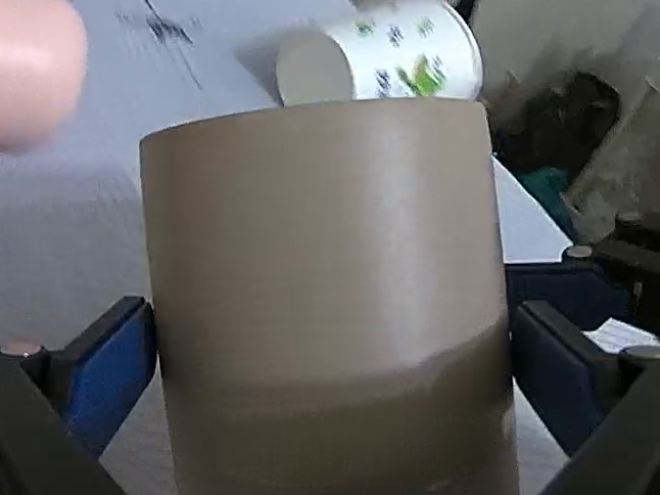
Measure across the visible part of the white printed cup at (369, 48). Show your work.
True size ~ 10.3 cm
Opposite edges: (280, 52), (477, 44)
Size in pixels = sqrt((477 - 280)**2 + (52 - 44)**2) = 197 px
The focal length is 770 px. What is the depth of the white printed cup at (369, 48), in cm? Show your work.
Depth = focal length * true size / size in pixels = 770 * 10.3 / 197 = 40.3 cm
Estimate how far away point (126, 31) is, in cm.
37.9
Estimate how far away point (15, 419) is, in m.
0.079
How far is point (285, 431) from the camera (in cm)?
11.5
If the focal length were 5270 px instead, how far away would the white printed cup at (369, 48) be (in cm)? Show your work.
Depth = focal length * true size / size in pixels = 5270 * 10.3 / 197 = 275.5 cm
